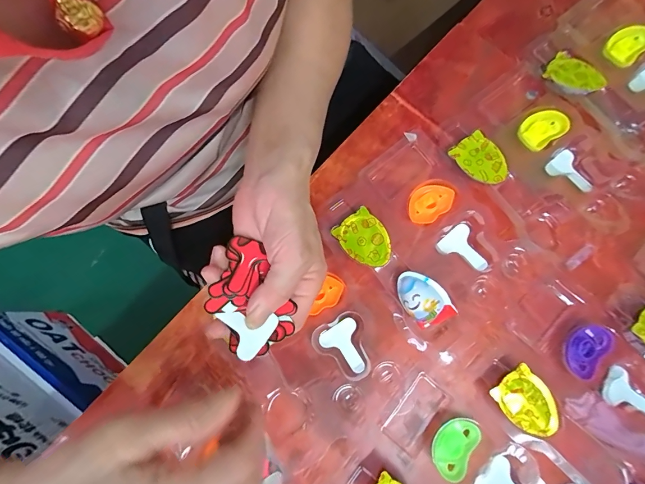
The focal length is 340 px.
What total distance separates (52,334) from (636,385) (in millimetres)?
1092

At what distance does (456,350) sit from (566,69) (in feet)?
0.958

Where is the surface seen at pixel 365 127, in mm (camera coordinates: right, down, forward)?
(44, -116, 346)

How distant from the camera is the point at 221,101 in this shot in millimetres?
229

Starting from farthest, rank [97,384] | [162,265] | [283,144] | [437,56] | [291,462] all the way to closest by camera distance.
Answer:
[162,265]
[97,384]
[437,56]
[291,462]
[283,144]

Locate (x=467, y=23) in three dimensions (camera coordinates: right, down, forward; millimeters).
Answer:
(156, -235, 368)

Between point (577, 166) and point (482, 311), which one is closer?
point (482, 311)

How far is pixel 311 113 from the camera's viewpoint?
0.264 metres

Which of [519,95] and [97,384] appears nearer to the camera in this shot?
[519,95]

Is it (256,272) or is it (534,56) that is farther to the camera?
(534,56)

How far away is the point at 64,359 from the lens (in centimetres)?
78.8

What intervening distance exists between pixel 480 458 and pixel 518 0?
18.01 inches

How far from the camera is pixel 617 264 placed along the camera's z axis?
1.033 feet

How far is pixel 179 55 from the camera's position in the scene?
19.0 cm

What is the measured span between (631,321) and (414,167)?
0.738 ft

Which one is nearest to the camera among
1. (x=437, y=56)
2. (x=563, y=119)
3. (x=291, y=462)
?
(x=291, y=462)

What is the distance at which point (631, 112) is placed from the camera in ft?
1.075

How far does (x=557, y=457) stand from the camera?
26.3 centimetres

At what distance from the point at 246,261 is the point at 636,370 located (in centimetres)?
33.6

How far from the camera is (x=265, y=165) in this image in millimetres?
238

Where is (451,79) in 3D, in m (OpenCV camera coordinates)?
(0.134, -0.170, 0.357)

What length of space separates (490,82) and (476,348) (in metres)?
0.271

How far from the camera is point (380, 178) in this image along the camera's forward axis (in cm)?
33.3
